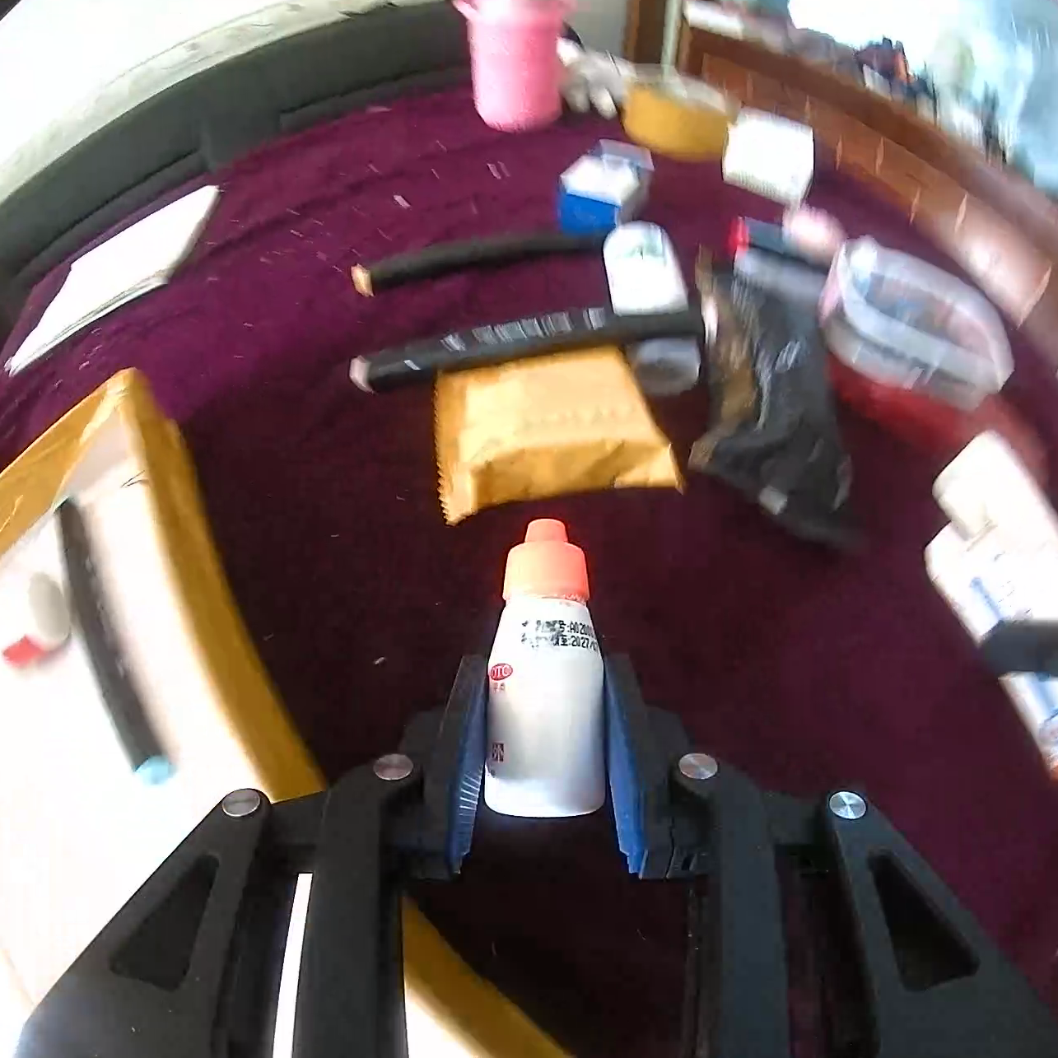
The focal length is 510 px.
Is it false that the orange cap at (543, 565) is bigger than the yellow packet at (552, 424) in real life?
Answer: Yes
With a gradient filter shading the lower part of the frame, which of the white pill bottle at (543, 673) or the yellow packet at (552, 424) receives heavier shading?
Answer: The white pill bottle
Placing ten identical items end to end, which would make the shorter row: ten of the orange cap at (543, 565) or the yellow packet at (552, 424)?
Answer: The orange cap
